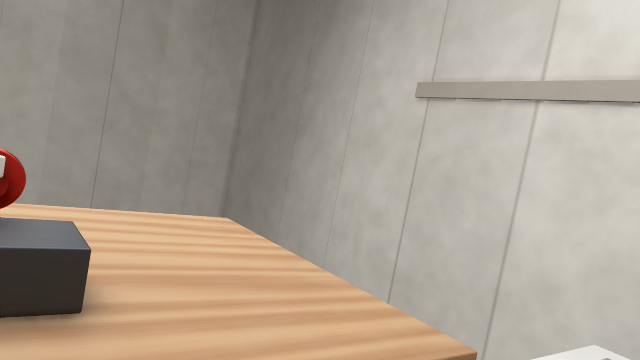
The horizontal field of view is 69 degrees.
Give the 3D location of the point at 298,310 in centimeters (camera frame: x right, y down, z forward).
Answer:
(-2.0, 12.3, 43.7)

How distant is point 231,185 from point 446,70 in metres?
2.377

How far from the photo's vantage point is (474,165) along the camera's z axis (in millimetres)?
2165

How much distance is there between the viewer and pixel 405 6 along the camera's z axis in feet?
8.681

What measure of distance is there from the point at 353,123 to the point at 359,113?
0.248ft

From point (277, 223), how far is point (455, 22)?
1.881m

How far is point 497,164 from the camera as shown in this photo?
81.52 inches

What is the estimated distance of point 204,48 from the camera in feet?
12.765

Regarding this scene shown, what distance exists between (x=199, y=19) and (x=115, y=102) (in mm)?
969

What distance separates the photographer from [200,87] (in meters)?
3.924

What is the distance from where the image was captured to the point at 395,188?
8.365 ft

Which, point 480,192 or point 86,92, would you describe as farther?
point 86,92

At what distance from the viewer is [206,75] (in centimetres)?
393.8

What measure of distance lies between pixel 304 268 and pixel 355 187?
2.235 meters

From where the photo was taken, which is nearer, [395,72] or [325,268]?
[395,72]

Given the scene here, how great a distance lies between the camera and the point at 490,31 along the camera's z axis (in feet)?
7.142

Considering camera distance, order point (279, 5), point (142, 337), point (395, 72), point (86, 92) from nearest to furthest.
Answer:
point (142, 337), point (395, 72), point (86, 92), point (279, 5)

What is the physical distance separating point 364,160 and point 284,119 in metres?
1.010

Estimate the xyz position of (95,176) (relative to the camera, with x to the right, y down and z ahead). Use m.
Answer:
(-1.725, -0.027, 3.557)

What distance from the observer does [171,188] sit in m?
3.917

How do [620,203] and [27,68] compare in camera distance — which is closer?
[620,203]

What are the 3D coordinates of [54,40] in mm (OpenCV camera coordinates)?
(-1870, -983, 3261)

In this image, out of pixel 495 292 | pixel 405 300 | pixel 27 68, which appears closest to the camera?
pixel 495 292
